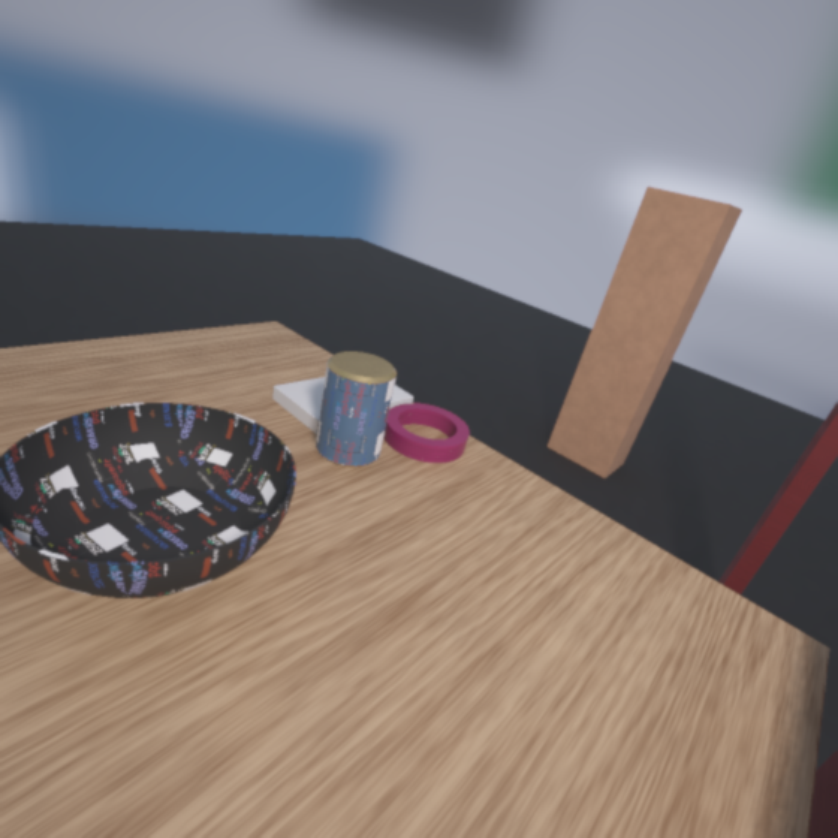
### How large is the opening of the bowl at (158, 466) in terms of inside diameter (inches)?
~7.8 in.

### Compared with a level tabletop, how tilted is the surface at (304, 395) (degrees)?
~0 deg.

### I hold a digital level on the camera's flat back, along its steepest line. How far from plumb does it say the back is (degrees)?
~27 deg.

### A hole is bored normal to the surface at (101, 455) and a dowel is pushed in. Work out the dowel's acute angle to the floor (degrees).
~33 deg.

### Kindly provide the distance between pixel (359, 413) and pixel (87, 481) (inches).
~9.6 in.

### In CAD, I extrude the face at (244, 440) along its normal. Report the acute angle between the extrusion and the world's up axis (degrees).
~74 deg.

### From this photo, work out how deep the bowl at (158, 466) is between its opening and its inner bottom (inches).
~2.6 in.

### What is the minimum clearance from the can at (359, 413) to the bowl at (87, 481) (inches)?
~3.4 in.

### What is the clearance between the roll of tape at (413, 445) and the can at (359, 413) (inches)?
~0.7 in.

